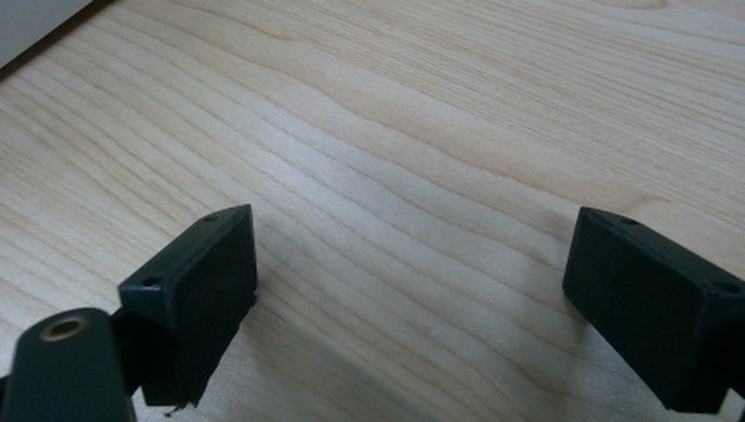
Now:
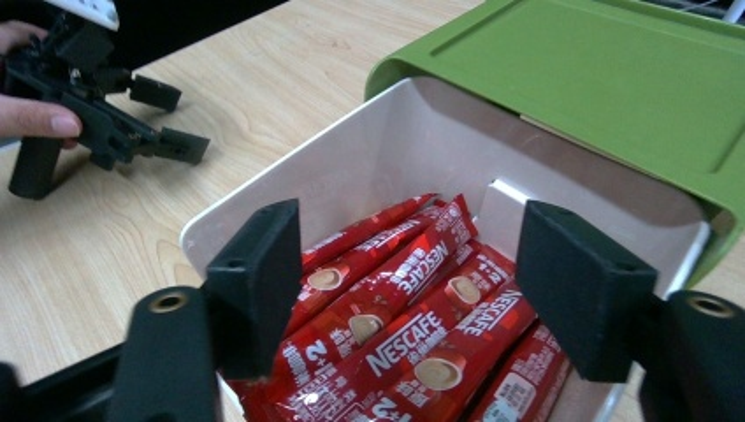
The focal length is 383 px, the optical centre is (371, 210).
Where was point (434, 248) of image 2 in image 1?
out of view
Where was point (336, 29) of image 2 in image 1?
out of view
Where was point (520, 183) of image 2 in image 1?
out of view
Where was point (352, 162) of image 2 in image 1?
out of view
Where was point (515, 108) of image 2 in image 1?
out of view
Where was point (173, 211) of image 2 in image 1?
out of view
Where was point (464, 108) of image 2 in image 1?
out of view
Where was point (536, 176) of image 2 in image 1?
out of view
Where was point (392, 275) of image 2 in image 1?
out of view
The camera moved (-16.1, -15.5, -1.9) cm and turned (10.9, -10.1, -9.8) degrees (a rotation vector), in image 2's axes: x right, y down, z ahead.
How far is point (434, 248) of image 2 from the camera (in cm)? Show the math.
In image 1: out of view, so can't triangulate
Depth ≈ 18.4 cm
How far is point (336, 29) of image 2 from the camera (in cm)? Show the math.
In image 1: out of view, so can't triangulate
Depth ≈ 46.7 cm
